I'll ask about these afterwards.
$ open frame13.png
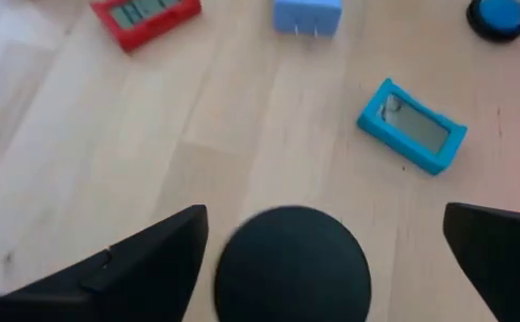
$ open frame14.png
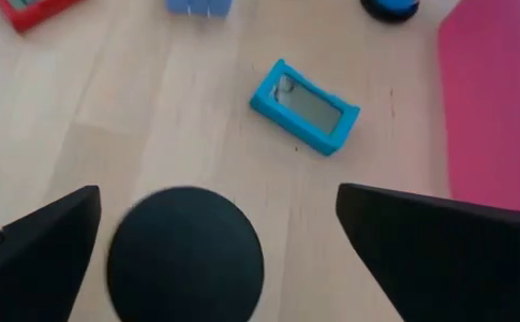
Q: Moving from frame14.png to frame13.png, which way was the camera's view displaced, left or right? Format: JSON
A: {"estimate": "left"}
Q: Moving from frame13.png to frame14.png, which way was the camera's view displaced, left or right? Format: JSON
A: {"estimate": "right"}
